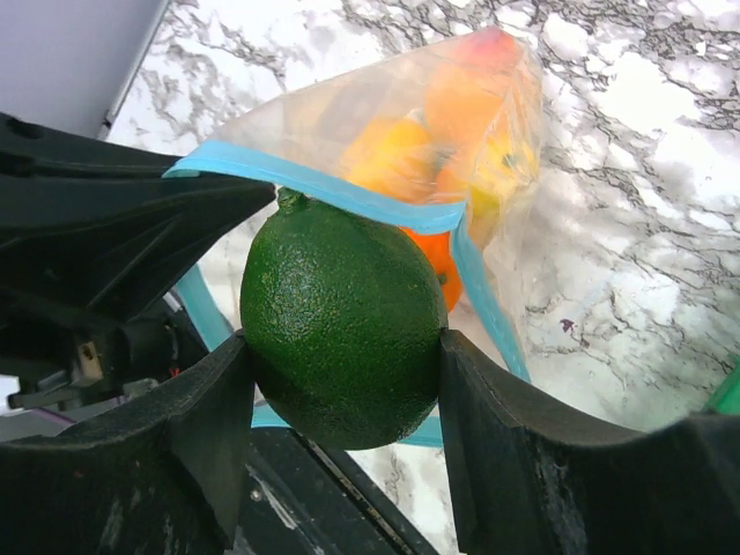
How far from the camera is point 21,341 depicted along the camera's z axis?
0.491 feet

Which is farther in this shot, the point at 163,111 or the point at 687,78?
the point at 163,111

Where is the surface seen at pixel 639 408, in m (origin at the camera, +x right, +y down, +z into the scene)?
(0.181, 0.087, 0.304)

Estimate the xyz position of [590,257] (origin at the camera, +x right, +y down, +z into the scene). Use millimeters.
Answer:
(152, -16, 315)

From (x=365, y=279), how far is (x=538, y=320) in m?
0.247

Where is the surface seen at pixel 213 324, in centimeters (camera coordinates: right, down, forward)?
(-7.5, 2.0, 21.2)

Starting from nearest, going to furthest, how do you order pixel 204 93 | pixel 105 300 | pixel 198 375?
1. pixel 198 375
2. pixel 105 300
3. pixel 204 93

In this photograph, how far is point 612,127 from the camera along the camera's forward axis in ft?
1.009

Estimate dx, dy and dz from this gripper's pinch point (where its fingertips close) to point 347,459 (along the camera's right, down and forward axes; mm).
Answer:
(-18, 141, 257)

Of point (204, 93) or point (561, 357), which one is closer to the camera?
point (561, 357)

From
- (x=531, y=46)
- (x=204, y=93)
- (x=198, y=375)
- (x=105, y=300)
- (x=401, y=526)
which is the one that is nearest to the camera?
(x=198, y=375)

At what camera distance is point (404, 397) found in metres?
0.123

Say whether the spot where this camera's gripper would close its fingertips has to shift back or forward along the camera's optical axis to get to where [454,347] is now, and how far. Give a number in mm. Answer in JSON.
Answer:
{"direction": "back", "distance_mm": 29}

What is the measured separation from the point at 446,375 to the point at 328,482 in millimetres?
337

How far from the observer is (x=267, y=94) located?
430mm

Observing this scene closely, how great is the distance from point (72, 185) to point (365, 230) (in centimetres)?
8.7

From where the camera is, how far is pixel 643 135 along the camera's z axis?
30.0 cm

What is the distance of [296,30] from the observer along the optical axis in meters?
0.415

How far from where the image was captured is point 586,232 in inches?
12.44

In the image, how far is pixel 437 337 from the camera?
12.9 centimetres

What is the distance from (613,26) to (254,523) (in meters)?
0.520

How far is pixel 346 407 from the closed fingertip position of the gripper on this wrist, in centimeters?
3.2

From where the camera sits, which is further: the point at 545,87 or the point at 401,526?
the point at 401,526

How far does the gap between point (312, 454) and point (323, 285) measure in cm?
34.7

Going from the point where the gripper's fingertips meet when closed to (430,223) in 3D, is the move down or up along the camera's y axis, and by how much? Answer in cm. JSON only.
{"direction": "up", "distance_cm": 3.6}

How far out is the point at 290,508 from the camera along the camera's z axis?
42.8cm

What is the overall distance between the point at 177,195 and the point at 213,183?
1.4cm
